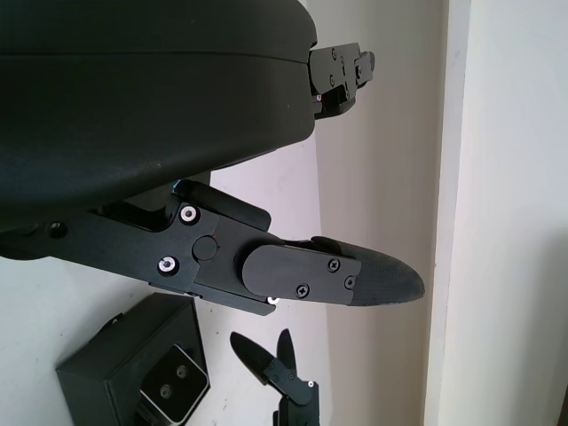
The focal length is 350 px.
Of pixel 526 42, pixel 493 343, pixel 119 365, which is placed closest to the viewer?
pixel 119 365

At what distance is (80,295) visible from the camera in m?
0.204

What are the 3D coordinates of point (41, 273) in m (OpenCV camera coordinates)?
(-0.128, 0.034, 0.183)

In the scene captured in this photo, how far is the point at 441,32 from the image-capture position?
445 millimetres

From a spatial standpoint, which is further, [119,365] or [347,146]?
[347,146]

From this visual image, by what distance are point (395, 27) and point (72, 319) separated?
1.617 feet

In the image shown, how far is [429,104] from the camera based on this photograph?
0.483 meters

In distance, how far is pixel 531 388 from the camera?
1.798 ft

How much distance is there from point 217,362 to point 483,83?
45.1cm

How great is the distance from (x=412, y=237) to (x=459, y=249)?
7.4cm

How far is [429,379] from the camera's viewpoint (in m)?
0.588

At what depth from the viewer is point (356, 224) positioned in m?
0.594

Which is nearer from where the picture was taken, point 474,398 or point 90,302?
point 90,302

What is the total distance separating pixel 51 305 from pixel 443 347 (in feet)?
1.835

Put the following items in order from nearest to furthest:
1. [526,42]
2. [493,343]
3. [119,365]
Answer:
[119,365] < [526,42] < [493,343]

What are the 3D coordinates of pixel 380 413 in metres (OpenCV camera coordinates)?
(0.204, 0.430, 0.730)

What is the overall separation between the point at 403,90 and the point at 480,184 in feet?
0.552

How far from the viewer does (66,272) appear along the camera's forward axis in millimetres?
195

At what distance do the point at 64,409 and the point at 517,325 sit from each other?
58.1 centimetres

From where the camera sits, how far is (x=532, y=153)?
439mm

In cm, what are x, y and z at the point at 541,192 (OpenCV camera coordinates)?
(33.7, -2.3, 44.9)

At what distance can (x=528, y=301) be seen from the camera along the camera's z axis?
502mm
